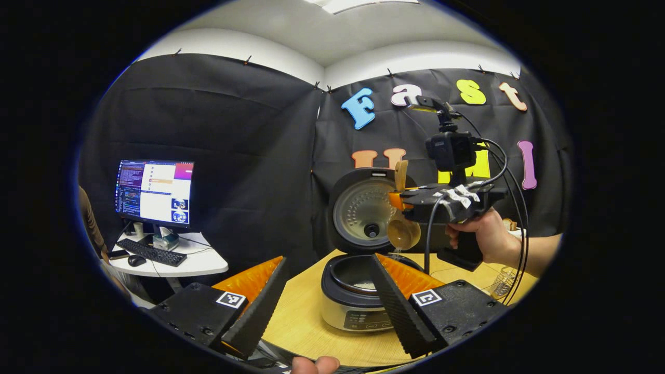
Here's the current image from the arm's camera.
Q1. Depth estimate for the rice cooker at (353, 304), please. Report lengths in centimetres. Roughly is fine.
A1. The depth is 18 centimetres.

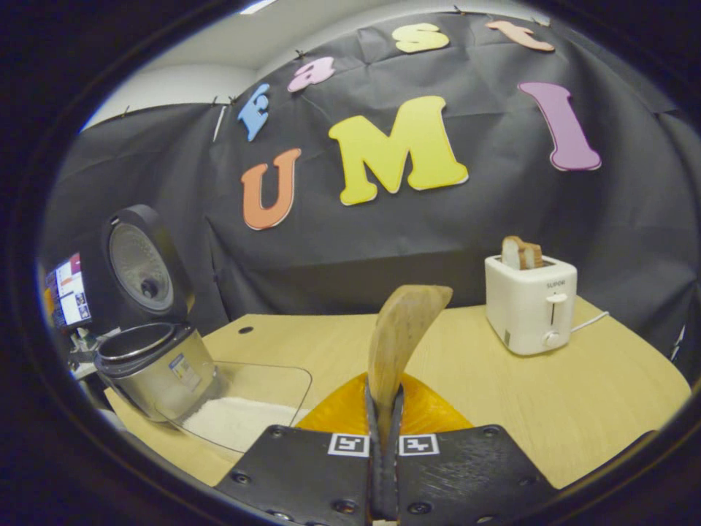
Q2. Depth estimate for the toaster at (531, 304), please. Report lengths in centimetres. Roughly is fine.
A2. The depth is 29 centimetres.

